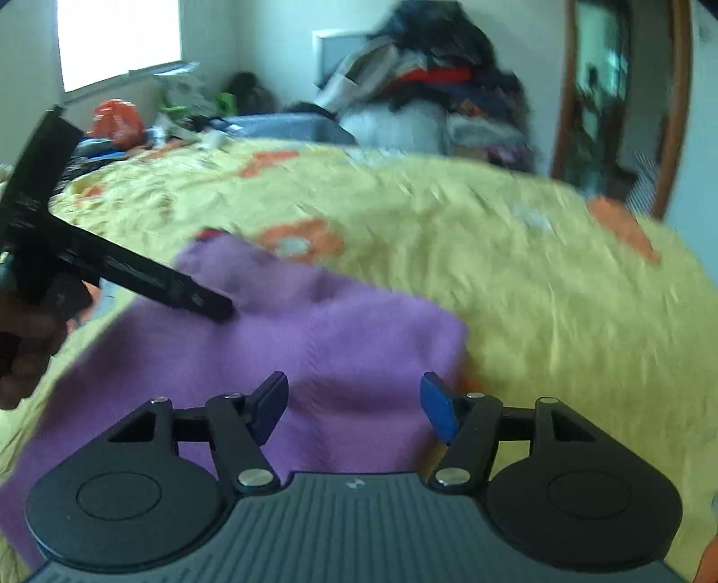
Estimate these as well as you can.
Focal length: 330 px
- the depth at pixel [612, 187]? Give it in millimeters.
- About 2564 millimeters.
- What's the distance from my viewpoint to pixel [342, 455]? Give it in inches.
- About 5.3 inches.
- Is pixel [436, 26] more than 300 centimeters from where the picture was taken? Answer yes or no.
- No.
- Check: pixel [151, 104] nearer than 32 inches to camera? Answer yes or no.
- No.
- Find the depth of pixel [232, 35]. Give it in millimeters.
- About 2149 millimeters.
